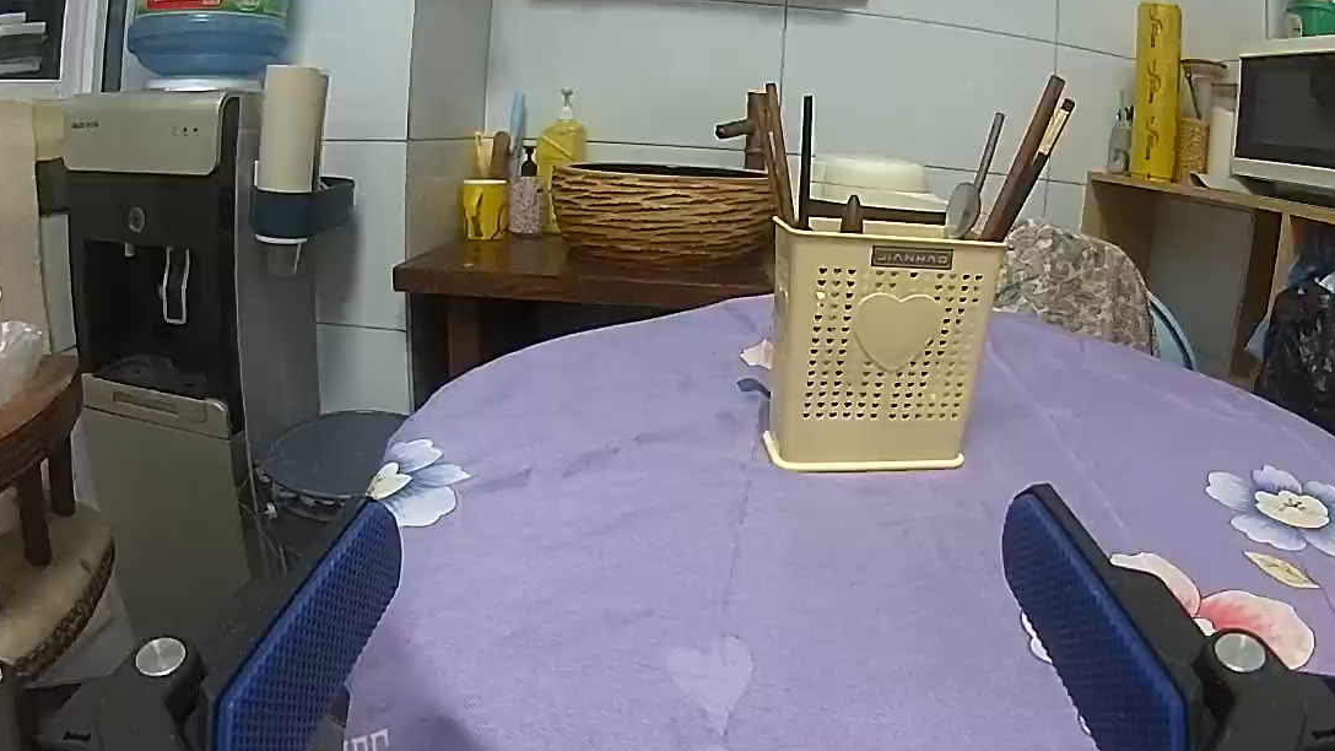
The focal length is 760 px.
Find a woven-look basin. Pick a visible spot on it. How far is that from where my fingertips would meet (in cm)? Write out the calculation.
Where the fingertips would meet: at (700, 478), depth: about 13.1 cm
Woven-look basin: at (648, 215), depth: about 107.9 cm
Forward = object depth - fingertip depth = 107.9 - 13.1 = 94.8 cm
Right of the fingertips: about -7.6 cm
Down from the fingertips: about -13.0 cm
Distance = sqrt(forward^2 + right^2 + down^2) = sqrt(94.8^2 + (-7.6)^2 + (-13.0)^2) = 96.0 cm
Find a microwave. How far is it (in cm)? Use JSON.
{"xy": [1329, 109], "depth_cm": 83.4}
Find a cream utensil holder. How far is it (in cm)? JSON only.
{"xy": [880, 325], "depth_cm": 45.4}
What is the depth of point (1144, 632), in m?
0.069
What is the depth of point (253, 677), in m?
0.063
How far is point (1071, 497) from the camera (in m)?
0.437
